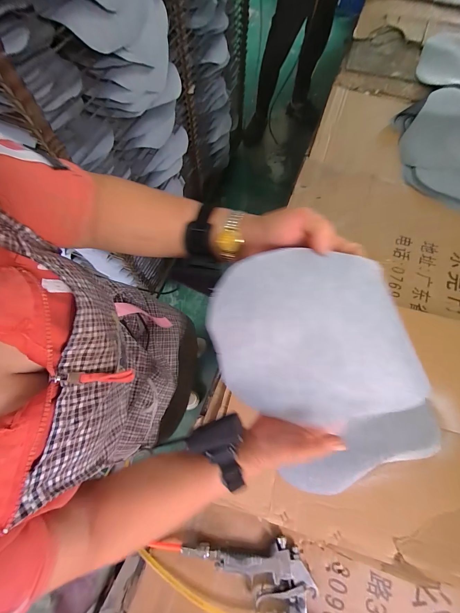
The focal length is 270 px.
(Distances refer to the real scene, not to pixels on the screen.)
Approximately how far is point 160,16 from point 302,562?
1282mm

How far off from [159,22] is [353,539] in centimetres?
125.3

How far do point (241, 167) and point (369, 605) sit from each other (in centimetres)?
196.2

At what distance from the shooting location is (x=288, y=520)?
19.01 inches

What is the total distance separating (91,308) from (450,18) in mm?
1532

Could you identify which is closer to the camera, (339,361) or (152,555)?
(339,361)

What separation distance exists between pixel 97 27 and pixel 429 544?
1.144m

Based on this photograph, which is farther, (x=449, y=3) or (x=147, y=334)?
(x=449, y=3)

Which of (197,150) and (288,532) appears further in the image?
(197,150)

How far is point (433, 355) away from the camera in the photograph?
0.595 m

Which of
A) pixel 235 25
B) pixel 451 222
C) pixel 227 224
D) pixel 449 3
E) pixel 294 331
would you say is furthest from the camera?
pixel 235 25

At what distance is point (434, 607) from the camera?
45.1cm

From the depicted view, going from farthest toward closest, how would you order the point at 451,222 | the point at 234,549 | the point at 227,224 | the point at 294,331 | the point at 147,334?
1. the point at 451,222
2. the point at 147,334
3. the point at 234,549
4. the point at 227,224
5. the point at 294,331

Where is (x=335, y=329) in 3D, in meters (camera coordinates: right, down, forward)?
(0.105, 0.023, 0.268)

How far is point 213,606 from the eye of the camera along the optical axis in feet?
1.449

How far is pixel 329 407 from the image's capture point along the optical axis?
1.061 ft

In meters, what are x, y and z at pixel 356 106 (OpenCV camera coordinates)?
(0.421, -0.662, 0.889)

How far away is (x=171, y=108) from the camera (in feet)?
2.696

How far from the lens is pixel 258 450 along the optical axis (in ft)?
1.121

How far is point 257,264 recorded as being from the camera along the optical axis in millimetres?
255

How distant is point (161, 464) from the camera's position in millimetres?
335

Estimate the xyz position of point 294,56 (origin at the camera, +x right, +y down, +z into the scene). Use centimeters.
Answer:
(39.4, -152.3, 163.6)

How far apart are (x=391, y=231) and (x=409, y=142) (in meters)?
0.329
